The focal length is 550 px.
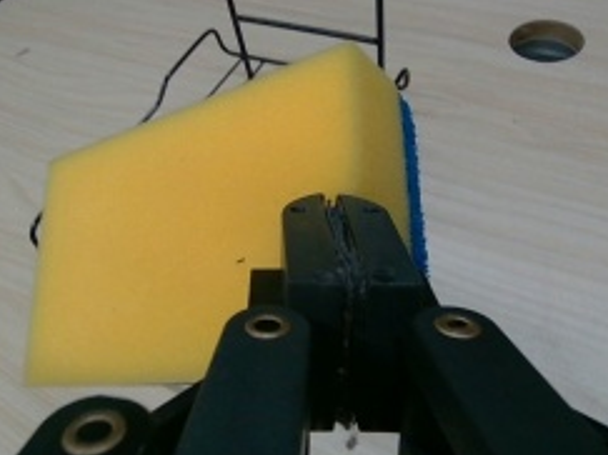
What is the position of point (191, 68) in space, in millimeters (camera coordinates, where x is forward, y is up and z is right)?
(448, 133, -95)

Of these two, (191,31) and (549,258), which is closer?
(549,258)

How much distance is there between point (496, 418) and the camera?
0.186 ft

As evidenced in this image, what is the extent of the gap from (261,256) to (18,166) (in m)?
0.361

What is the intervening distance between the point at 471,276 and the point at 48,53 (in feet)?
1.435

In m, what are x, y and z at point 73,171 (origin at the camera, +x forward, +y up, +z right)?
(0.182, 0.019, -0.079)

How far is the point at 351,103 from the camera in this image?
13.1cm

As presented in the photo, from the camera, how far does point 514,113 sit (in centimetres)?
35.6

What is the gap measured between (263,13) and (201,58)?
7.4 centimetres

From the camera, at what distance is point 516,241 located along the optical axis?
0.986 ft

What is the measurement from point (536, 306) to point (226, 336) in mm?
244

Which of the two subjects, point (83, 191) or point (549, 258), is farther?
point (549, 258)

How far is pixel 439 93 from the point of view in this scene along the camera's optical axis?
37.8 cm

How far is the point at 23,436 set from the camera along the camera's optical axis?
0.928 feet

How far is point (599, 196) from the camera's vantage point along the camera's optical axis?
12.15 inches

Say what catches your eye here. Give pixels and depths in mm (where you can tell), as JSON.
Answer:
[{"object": "rack", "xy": [309, 28]}, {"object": "sponge", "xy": [216, 221], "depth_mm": 142}]

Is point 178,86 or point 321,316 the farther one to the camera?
point 178,86

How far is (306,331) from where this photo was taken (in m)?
0.071
